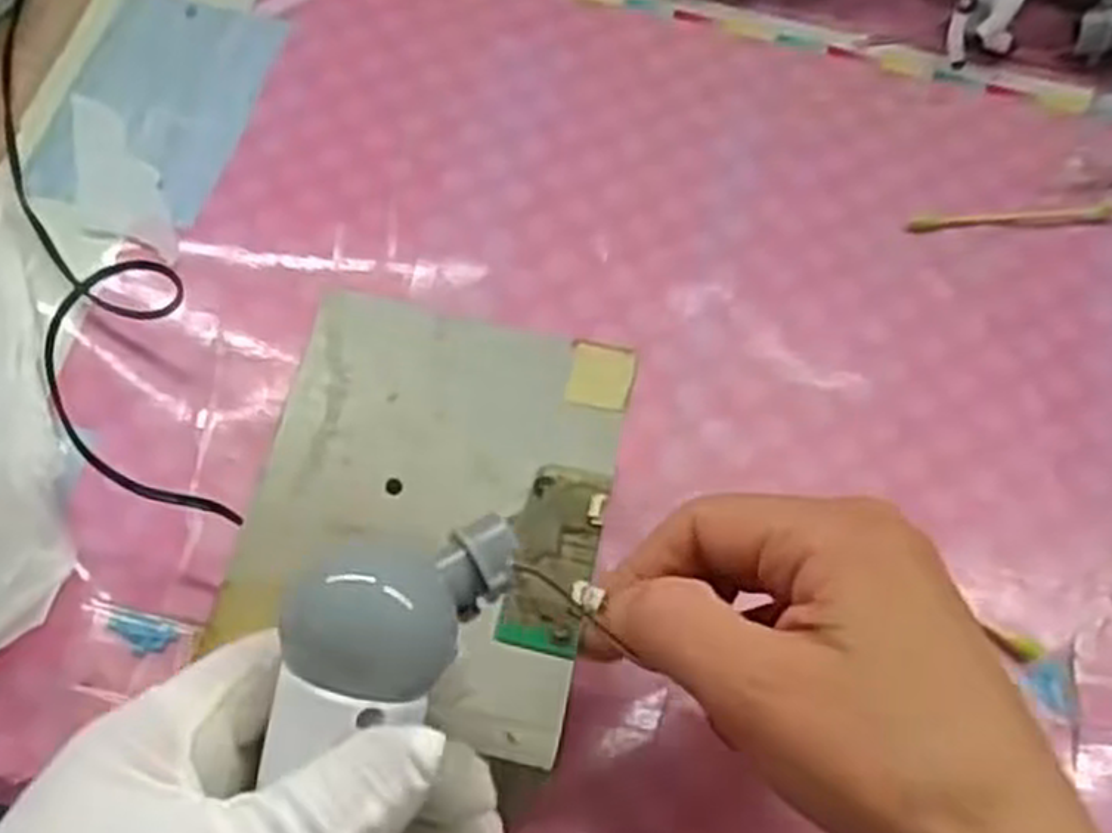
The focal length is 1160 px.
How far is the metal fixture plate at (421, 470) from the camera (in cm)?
30.6
